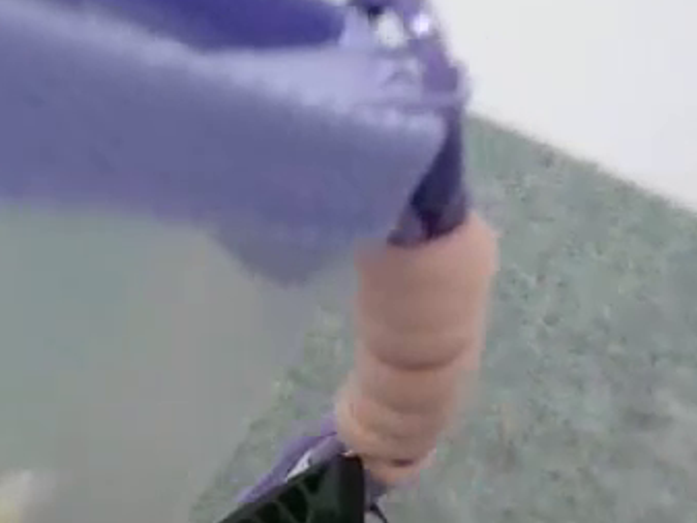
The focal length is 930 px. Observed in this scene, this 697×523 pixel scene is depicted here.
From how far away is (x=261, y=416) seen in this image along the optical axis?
337 millimetres

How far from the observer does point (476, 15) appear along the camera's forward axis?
1.494 ft

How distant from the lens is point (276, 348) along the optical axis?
0.362 m

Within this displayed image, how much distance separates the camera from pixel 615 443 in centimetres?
33.3

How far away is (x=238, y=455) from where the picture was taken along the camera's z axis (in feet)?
1.065

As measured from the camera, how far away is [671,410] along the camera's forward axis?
344 mm

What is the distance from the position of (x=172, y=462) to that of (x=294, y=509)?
0.741ft

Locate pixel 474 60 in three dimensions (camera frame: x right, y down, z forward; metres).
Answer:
(0.064, -0.101, 0.470)

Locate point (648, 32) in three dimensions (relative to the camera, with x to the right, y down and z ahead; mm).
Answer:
(131, -101, 404)

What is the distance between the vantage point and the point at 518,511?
1.019 ft

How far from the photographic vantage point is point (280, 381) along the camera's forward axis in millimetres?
349

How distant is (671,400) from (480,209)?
0.126 metres

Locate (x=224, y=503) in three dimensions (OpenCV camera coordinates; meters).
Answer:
(-0.041, 0.080, 0.309)

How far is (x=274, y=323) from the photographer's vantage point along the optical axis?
370 mm

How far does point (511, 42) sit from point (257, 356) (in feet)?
0.670

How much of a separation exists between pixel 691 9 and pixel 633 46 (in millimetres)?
32
